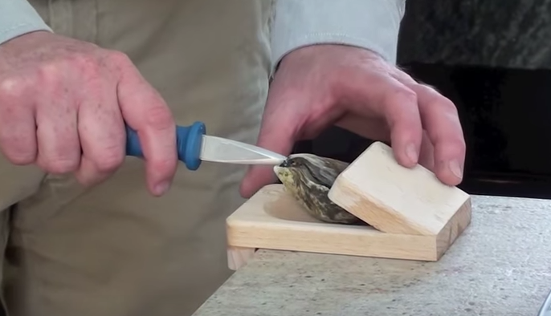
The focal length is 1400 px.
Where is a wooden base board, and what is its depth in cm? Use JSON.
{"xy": [328, 237], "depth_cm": 96.3}
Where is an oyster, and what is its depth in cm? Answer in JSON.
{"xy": [314, 186], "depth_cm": 100.2}
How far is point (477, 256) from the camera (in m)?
0.958
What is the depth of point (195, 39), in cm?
122.9
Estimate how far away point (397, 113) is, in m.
1.066
